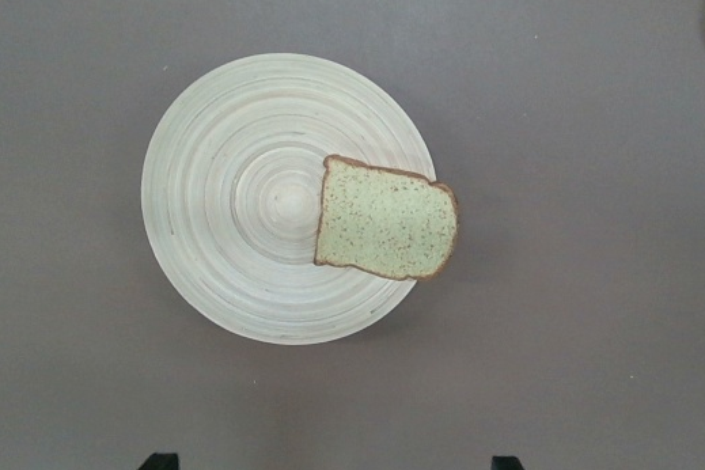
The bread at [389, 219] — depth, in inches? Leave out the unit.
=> 20.8
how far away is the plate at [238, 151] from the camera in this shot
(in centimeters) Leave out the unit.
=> 53.7
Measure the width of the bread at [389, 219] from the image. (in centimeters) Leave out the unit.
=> 14.1
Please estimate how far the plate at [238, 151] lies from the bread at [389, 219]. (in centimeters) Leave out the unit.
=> 16.9
